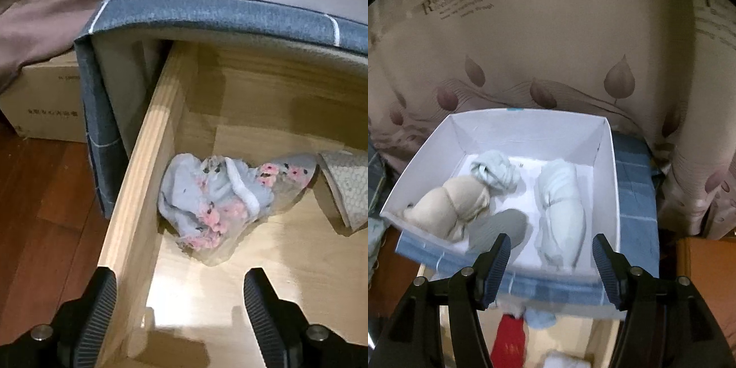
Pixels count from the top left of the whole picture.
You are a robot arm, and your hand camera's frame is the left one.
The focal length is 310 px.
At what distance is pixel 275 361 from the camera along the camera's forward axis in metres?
0.073

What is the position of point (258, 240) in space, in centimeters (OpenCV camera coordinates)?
(5.7, 4.3, 22.6)

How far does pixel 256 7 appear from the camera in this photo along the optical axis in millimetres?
136

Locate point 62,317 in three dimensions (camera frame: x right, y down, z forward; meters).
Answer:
(-0.037, 0.040, 0.081)

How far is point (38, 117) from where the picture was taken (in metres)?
0.578

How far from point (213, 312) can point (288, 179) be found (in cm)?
11.3

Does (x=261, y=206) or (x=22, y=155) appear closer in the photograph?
(x=261, y=206)

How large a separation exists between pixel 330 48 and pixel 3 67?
0.530 metres

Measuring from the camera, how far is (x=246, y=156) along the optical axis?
0.851 ft

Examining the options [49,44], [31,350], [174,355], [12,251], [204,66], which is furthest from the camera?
[12,251]

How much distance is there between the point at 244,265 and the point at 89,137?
162mm

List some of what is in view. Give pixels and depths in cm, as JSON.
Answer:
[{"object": "beige patterned roll", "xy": [367, 187], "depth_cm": 19.8}, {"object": "open wooden drawer", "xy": [135, 207], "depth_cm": 16.5}]

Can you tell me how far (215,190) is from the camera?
206 millimetres

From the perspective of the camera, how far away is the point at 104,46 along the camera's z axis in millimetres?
160

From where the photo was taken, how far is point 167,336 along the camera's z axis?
19.6 cm

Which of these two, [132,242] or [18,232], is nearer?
[132,242]

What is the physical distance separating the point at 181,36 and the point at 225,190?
4.20 inches

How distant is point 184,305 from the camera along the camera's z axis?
206 millimetres
